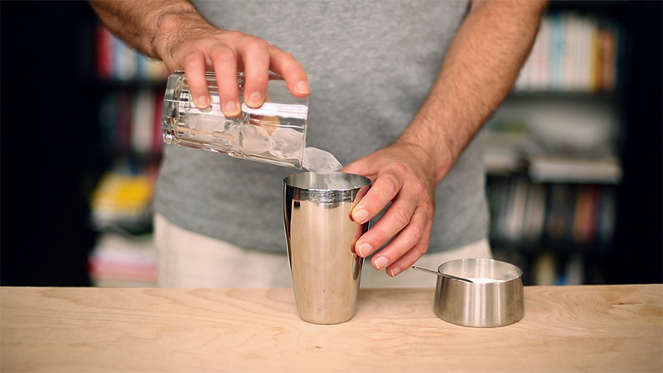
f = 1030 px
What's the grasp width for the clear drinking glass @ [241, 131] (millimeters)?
About 82 millimeters across.

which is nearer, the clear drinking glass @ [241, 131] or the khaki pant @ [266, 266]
The clear drinking glass sits closer.

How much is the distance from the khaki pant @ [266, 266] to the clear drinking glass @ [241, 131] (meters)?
0.329 meters or so.

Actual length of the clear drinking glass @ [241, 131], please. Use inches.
About 5.5 inches, I think.

